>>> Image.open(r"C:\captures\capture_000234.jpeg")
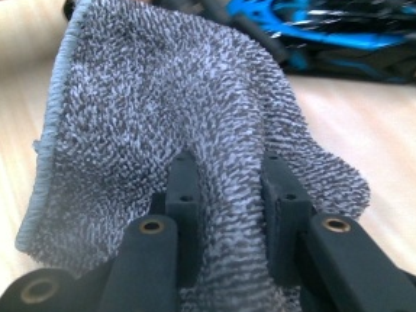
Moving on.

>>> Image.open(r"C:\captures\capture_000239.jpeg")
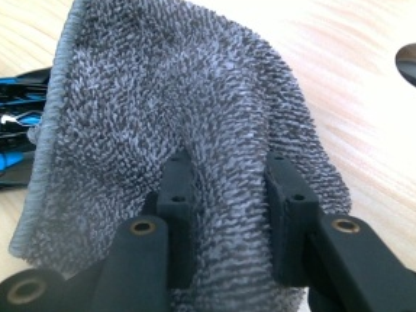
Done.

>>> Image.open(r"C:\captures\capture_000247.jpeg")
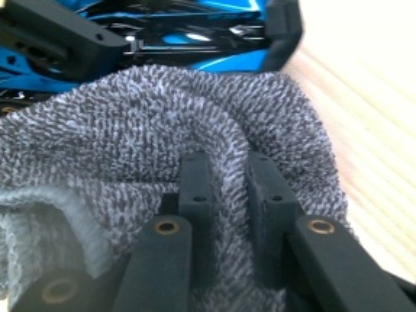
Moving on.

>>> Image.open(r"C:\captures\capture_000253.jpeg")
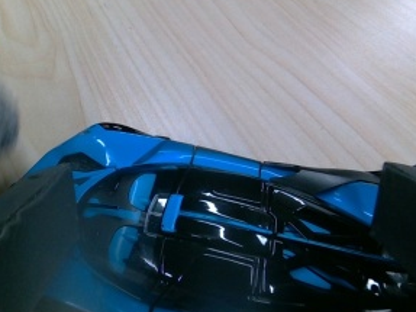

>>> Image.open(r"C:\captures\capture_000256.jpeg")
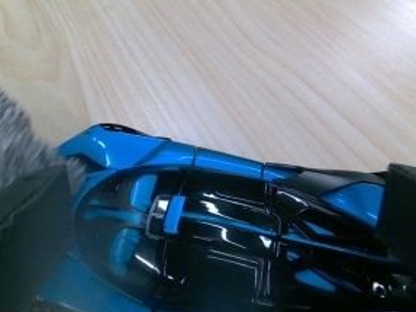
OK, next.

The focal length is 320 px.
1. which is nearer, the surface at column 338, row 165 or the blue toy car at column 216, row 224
blue toy car at column 216, row 224
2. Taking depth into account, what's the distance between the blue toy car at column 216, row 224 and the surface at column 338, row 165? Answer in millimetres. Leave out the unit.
75
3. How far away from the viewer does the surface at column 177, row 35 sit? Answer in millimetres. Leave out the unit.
183
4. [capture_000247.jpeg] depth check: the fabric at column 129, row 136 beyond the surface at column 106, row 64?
nope
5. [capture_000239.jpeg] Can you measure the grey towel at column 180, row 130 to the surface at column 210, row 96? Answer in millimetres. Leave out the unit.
13
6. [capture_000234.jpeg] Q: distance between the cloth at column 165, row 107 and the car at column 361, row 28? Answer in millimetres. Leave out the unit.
119
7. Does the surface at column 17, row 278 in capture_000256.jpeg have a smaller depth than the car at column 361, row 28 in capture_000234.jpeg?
yep
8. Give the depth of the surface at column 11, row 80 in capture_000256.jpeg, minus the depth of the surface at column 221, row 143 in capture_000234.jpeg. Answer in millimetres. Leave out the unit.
63
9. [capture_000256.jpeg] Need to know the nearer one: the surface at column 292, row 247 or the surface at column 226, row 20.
surface at column 292, row 247
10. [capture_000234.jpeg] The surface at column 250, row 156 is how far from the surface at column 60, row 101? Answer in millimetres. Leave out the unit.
63
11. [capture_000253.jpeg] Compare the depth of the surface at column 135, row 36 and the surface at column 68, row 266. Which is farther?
surface at column 135, row 36
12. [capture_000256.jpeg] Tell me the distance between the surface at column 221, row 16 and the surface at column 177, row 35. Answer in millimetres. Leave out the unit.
33
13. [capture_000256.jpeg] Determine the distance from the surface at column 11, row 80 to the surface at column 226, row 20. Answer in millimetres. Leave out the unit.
126
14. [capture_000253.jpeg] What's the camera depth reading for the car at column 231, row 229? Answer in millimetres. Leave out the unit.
81
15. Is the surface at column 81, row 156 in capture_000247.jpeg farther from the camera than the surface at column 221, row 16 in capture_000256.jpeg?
nope
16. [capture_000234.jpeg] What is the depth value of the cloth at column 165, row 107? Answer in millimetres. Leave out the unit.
112
